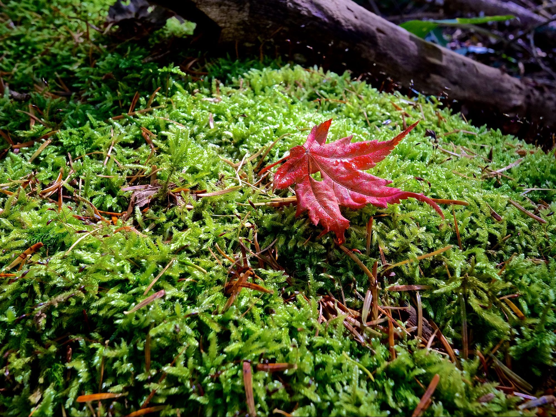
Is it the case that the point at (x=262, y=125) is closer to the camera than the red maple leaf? No.
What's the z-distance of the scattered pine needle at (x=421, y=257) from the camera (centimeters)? 12.4
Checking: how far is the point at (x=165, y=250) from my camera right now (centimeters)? 11.8
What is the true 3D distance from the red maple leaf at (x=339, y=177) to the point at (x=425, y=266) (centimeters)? 4.0
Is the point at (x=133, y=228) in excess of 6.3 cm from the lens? Yes.
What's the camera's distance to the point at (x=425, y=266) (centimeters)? 12.6
